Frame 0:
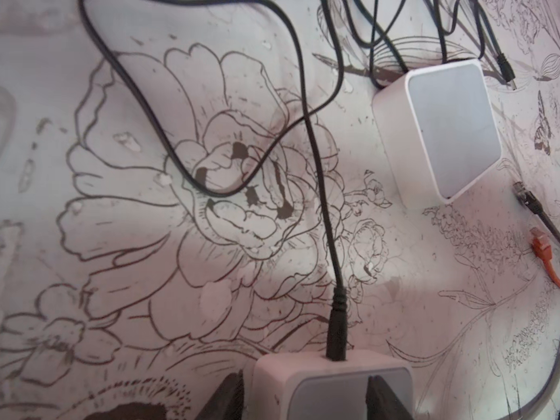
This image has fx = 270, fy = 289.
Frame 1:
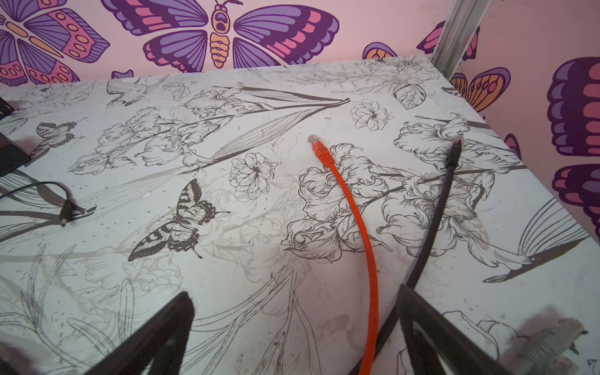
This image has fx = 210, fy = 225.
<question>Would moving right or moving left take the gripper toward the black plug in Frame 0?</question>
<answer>right</answer>
